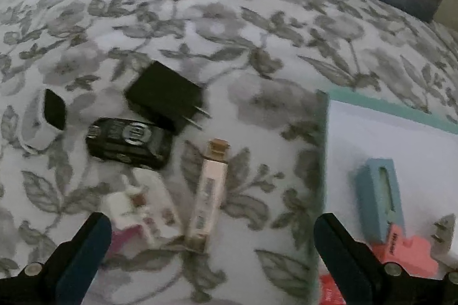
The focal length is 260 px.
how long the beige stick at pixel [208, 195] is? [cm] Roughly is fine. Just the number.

8

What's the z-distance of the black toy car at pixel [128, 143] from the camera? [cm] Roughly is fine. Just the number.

17

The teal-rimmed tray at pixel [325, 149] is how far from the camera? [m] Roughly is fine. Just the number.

0.17

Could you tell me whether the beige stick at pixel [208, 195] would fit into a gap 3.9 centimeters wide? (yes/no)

yes

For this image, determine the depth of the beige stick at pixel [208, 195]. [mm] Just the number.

167

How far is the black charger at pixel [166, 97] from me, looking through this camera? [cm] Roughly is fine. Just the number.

19

